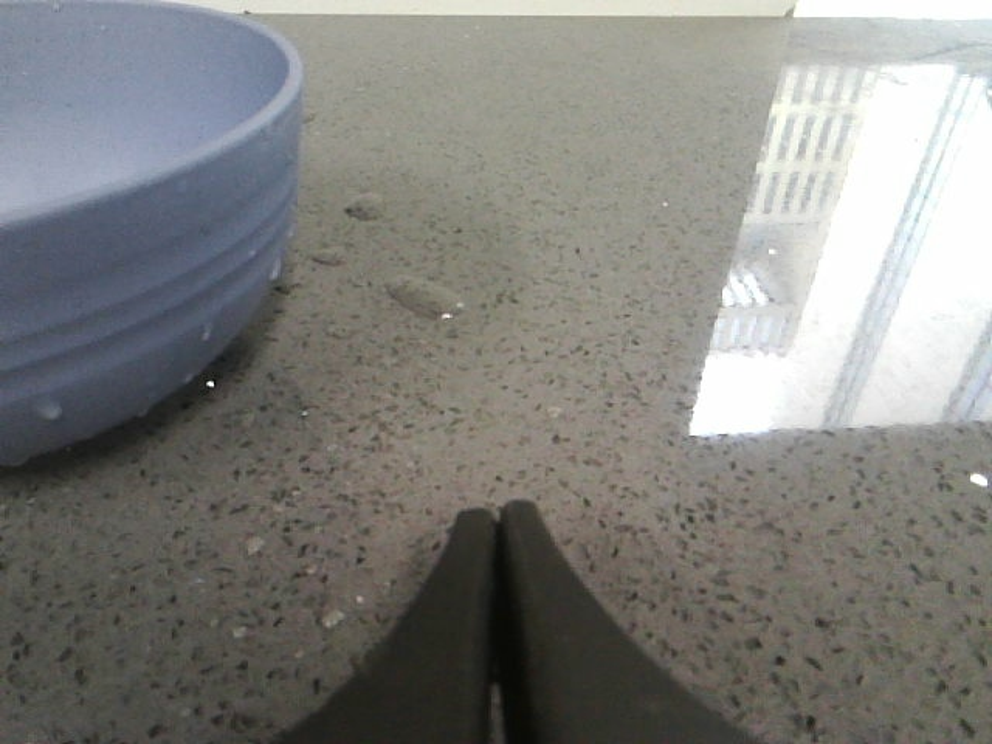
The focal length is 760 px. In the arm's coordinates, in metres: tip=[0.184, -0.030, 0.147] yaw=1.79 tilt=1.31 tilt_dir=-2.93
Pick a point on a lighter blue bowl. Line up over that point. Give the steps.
Lighter blue bowl: pixel (149, 115)
Spot straight below the gripper: (505, 672)
Gap right in the picture ≈ -0.093 m
Gap up in the picture ≈ 0.131 m
Picture right, in the arm's axes = (cos(yaw), sin(yaw)) = (cos(1.79), sin(1.79)) = (-0.217, 0.976)
Picture up, in the arm's axes = (-sin(yaw), cos(yaw)) = (-0.976, -0.217)
Move = gap right × picture right + gap up × picture up = -0.093 × (-0.217, 0.976) + 0.131 × (-0.976, -0.217) = (-0.108, -0.119) m
New position = tip + move = (0.184, -0.030) + (-0.108, -0.119) = (0.076, -0.149) m
Length of the move = √((-0.108)² + (-0.119)²) = 0.161 m
Lined up to begin with (within 0.02 m)? 0.161 ≥ 0.02, so no
